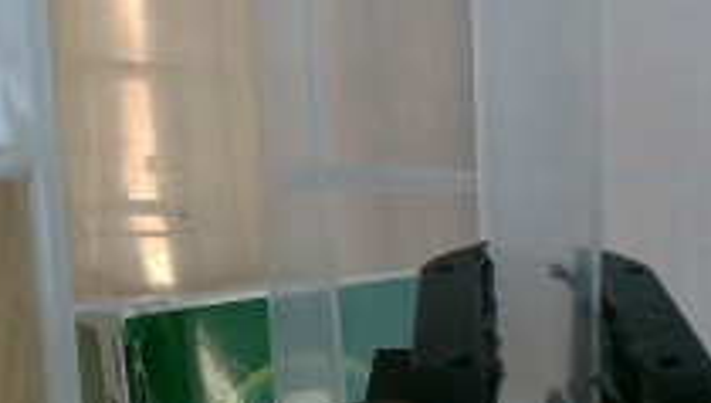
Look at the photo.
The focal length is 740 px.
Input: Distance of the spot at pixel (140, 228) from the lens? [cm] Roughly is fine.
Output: around 25cm
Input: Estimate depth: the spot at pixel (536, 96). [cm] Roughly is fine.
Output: around 10cm
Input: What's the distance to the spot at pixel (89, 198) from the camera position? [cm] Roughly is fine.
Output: around 24cm
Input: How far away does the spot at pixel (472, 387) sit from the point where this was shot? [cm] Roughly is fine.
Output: around 7cm
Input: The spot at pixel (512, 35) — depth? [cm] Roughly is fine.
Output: around 10cm
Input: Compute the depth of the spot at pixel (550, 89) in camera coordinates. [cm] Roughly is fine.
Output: around 9cm
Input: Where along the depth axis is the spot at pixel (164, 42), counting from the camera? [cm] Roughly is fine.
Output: around 26cm
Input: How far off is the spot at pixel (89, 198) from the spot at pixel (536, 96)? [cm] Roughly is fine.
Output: around 18cm
